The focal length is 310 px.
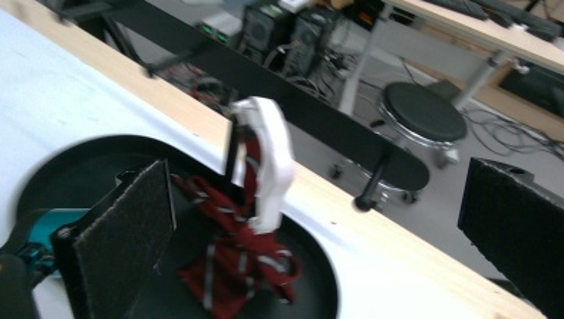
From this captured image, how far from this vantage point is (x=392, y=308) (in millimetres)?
309

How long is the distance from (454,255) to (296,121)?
1324mm

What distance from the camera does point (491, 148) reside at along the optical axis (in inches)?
73.05

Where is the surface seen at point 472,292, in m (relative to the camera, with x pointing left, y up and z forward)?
(-0.223, -0.155, 0.361)

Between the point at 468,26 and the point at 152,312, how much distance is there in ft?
4.18

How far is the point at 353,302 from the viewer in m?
0.30

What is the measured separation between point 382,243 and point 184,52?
306 millimetres

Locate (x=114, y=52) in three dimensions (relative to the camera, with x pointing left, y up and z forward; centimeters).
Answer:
(26.7, 17.0, 49.4)

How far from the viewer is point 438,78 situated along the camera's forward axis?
228.7 centimetres

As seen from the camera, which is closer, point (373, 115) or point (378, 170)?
point (378, 170)

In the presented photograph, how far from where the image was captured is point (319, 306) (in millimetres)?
288

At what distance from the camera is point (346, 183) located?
1327mm

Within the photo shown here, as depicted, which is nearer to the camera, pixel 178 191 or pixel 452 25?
pixel 178 191

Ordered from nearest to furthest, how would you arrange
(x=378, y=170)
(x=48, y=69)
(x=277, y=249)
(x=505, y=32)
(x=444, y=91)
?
(x=378, y=170) < (x=277, y=249) < (x=48, y=69) < (x=505, y=32) < (x=444, y=91)

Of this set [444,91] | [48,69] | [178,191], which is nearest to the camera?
[178,191]

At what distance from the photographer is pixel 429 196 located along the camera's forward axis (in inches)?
56.36

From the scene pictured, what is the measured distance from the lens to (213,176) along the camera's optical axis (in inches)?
12.73

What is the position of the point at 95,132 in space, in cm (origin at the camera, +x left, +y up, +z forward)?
(21.4, 3.1, 35.6)

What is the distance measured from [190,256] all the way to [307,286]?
0.12 metres

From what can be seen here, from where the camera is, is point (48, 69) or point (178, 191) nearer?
point (178, 191)

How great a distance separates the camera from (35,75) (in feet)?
1.28

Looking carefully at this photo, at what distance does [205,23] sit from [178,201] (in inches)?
59.52

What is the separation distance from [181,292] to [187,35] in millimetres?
207
